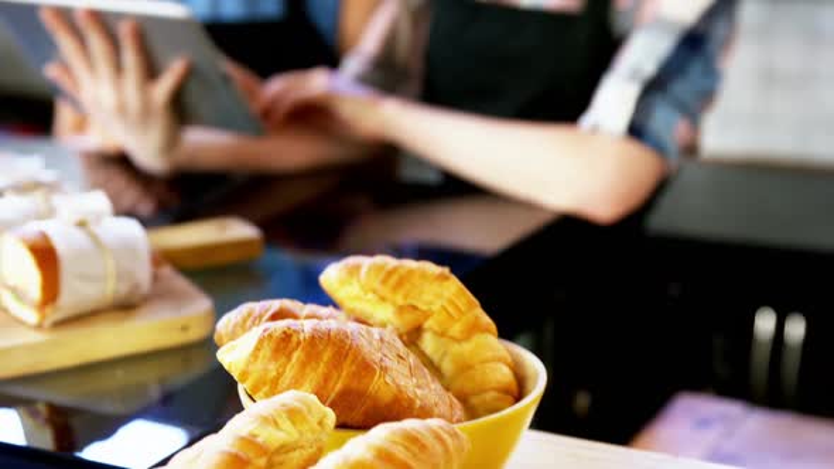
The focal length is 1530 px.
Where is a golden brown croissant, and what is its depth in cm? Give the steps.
Pixel: (339, 370)
Edge pixels: (221, 348), (461, 407)
Size in pixels = √((461 - 221)² + (407 - 348)²) = 247 px
Actual size ≈ 13.0 cm
Distance from the camera = focal length × actual size / size in pixels = 1530 × 13.0 / 247 = 80.5 cm
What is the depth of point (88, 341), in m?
1.016
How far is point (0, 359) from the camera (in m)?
0.998
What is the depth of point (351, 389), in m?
0.805
